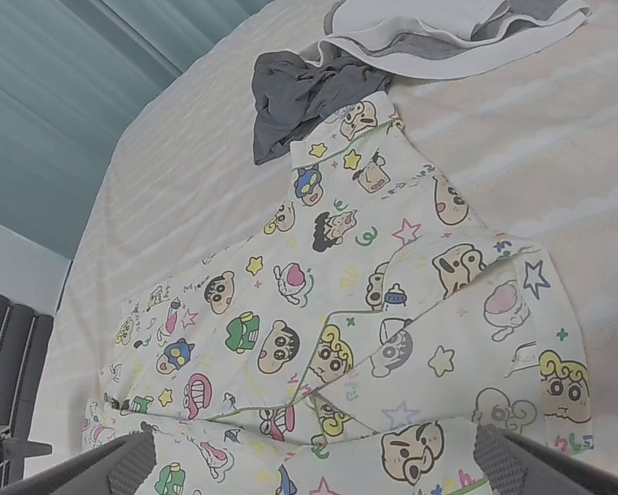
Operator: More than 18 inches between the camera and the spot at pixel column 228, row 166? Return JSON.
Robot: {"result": true}
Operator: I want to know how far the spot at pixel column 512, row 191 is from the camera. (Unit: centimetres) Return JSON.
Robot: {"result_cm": 26.3}
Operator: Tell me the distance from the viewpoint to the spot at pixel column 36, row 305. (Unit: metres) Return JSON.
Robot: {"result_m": 1.849}
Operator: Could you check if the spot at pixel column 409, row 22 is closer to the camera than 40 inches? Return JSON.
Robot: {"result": true}
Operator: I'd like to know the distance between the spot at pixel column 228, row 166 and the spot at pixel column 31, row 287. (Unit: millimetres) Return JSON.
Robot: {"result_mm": 2157}
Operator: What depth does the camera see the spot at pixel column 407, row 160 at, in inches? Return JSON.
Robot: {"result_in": 12.7}
